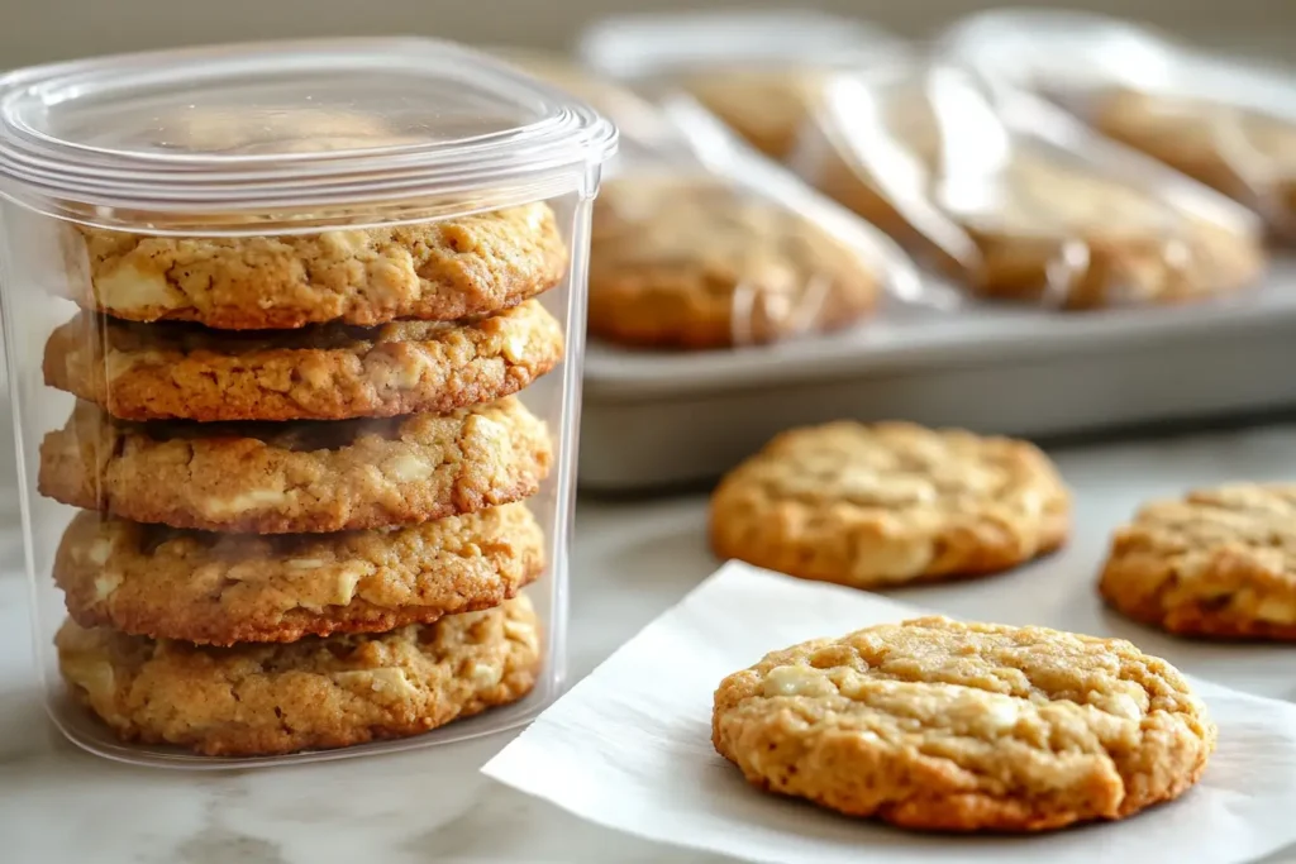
### need width of the stack of cookie at pixel <305, 480>
Reply in plain English.
About 95 mm, judging by the image.

### At what distance from the camera does the blurred background cookie at pixel <889, 504> appear? Reply in plain English.
Looks like 532 mm.

### What depth does the camera see the golden brown cookie at pixel <301, 367> at? Reply in plain English.
Around 423 mm.

